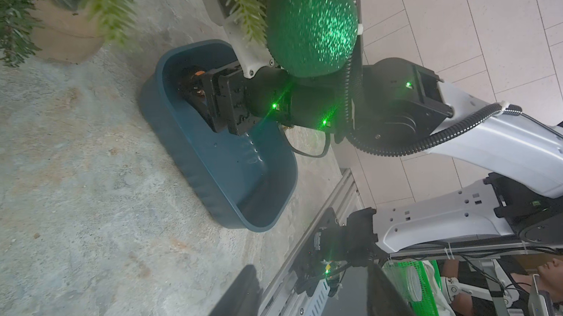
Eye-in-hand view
> What move in the plane perpendicular to the gripper's axis makes the tool tip face the glittery green ornament head-on?
a) left: 1 millimeter / down: 77 millimeters
b) left: 1 millimeter / up: 77 millimeters
b)
> Along the approach direction, how far is the glittery green ornament past the fingertips?
a) 55 millimeters
b) 176 millimeters
c) 31 millimeters
d) 98 millimeters
d)
